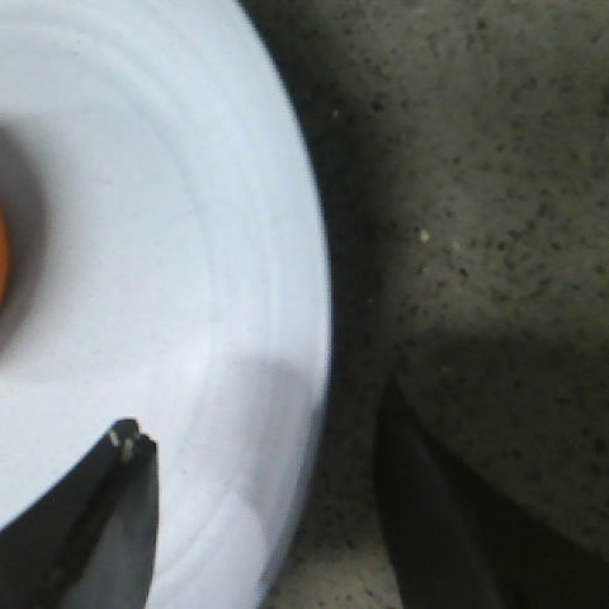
How much must you move, and which ways, to put your fingers on the plate @ 227,255? 0.9 centimeters left, 2.4 centimeters up, 5.1 centimeters forward
